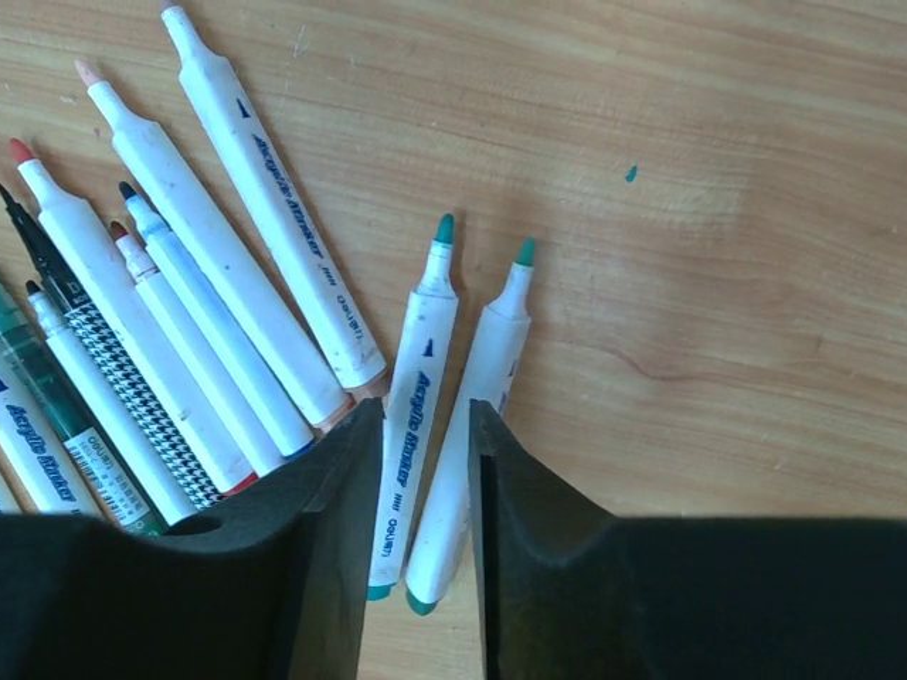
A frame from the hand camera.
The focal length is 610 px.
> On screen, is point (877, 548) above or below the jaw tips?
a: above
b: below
b: below
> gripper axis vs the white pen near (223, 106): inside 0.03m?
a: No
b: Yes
a: No
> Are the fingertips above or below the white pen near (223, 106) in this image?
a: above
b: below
b: below
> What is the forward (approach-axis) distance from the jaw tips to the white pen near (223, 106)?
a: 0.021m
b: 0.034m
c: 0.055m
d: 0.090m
c: 0.055m
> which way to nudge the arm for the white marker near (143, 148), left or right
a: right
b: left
b: left
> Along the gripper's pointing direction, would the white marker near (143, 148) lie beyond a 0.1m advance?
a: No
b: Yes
a: No
